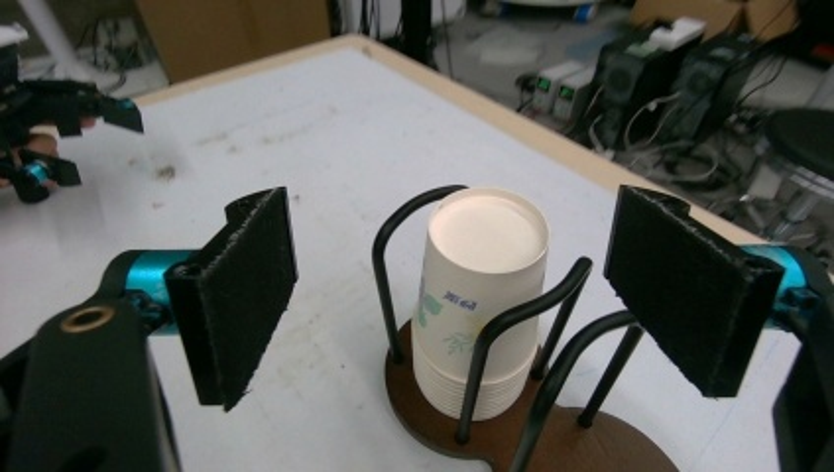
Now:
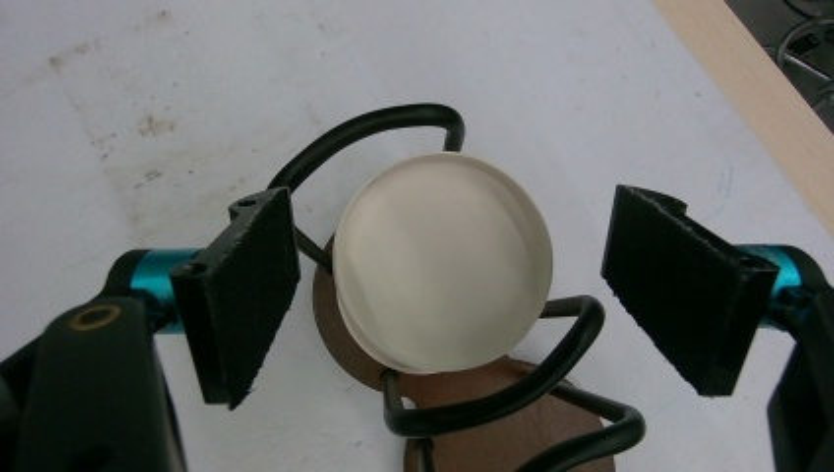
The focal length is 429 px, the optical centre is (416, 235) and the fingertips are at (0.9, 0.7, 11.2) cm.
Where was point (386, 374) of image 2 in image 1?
[462, 441]
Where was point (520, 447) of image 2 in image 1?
out of view
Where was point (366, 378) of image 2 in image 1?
[442, 447]
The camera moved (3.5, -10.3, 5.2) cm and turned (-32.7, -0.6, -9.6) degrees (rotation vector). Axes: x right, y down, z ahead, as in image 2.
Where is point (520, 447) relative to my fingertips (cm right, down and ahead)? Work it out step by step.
Same point in image 1: out of view, so can't triangulate
Depth by eye ≈ 21.4 cm
Right of the camera = (x − centre x) × depth ÷ focal length = (520 − 416) × 21.4 ÷ 429 = 5.2 cm
Down from the camera = (y − centre y) × depth ÷ focal length = (447 − 235) × 21.4 ÷ 429 = 10.6 cm
Offset = (right, down, depth) − fingertips = (5.2, 10.6, 21.4) − (0.9, 0.7, 11.2) = (4.3, 9.9, 10.2) cm
Between the fingers? no
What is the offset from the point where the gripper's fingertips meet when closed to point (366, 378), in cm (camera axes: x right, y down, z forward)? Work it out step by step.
Same point in image 1: (442, 447)
Lens distortion: small
Without the rotation = (442, 447) rotated by (32.7, 0.6, 9.6) degrees = (431, 189)
Shift in y = 189 − 378 = -189 px
Pixels from centre = 189 − 235 = -46 px
Depth = (focal length × move down − pixels from centre × move ahead) ÷ shift = (429 × (-10.3) − (-46) × 5.2) ÷ (-189) = (-4418.7 − (-239.2)) ÷ (-189) = -4179.5 ÷ (-189) = 22.1 cm
Right of the camera = (x − centre x) × depth ÷ focal length = (366 − 416) × 22.1 ÷ 429 = -2.6 cm
Down from the camera = (y − centre y) × depth ÷ focal length = (378 − 235) × 22.1 ÷ 429 = 7.4 cm
Offset = (right, down, depth) − fingertips = (-2.6, 7.4, 22.1) − (0.9, 0.7, 11.2) = (-3.5, 6.7, 10.9) cm
Between the fingers? no
